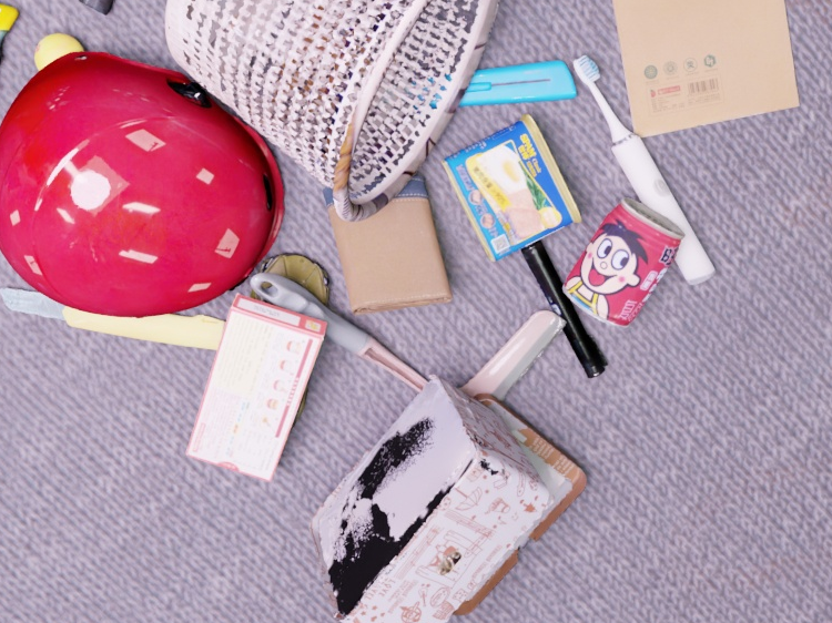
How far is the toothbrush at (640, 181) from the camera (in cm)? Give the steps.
Edge pixels: (576, 58), (704, 281)
True size across the line of sight ≈ 22.2 cm
Size in pixels = √((704 − 576)² + (281 − 58)²) = 257 px
Focal length ≈ 1020 px
Distance = focal length × true size / size in pixels = 1020 × 22.2 / 257 = 88.1 cm
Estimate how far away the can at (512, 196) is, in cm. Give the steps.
Edge pixels: (486, 137), (538, 240)
True size across the line of sight ≈ 9.8 cm
Size in pixels = √((538 − 486)² + (240 − 137)²) = 115 px
Distance = focal length × true size / size in pixels = 1020 × 9.8 / 115 = 86.9 cm
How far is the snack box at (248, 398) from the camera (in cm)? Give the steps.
Edge pixels: (281, 308), (230, 470)
True size across the line of sight ≈ 13.9 cm
Size in pixels = √((281 − 230)² + (470 − 308)²) = 170 px
Distance = focal length × true size / size in pixels = 1020 × 13.9 / 170 = 83.4 cm
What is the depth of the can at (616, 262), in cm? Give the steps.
Edge pixels: (657, 212), (591, 314)
True size across the line of sight ≈ 10.2 cm
Size in pixels = √((657 − 591)² + (314 − 212)²) = 121 px
Distance = focal length × true size / size in pixels = 1020 × 10.2 / 121 = 86.0 cm
